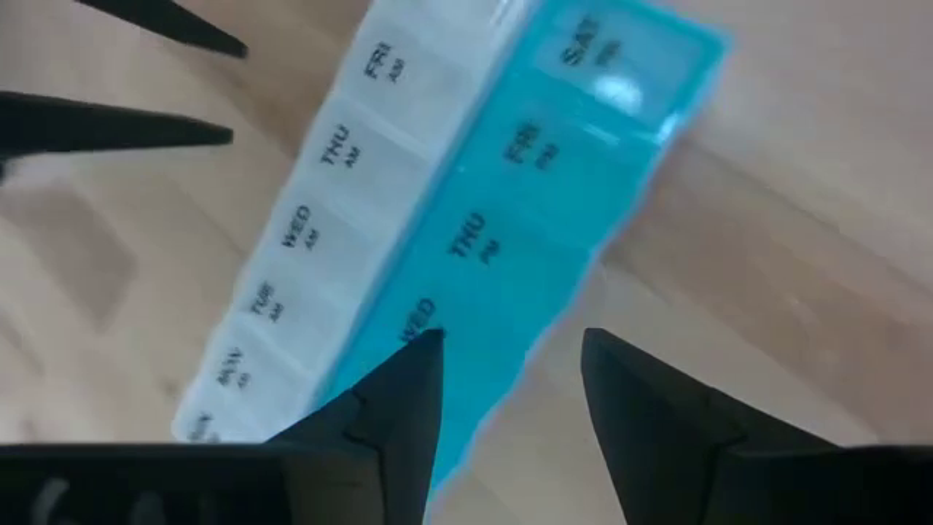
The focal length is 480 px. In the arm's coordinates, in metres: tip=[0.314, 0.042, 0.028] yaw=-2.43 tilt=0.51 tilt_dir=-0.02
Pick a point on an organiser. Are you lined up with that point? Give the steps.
Organiser: at (483, 277)
Going straight down, the gripper lands at: (528, 336)
Gap right in the picture ≈ -0.012 m
Gap up in the picture ≈ 0.015 m
Picture right, in the arm's axes = (cos(yaw), sin(yaw)) = (cos(-2.43), sin(-2.43)) = (-0.757, -0.653)
Picture up, in the arm's axes = (-sin(yaw), cos(yaw)) = (0.653, -0.757)
Move = gap right * picture right + gap up * picture up = -0.012 * (-0.757, -0.653) + 0.015 * (0.653, -0.757) = (0.019, -0.004) m
Target = tip + move = (0.314, 0.042) + (0.019, -0.004) = (0.333, 0.038) m
Distance to move = sqrt(0.019^2 + (-0.004)^2) = 0.019 m
Lined up (within 0.02 m)? 0.019 < 0.02, so yes
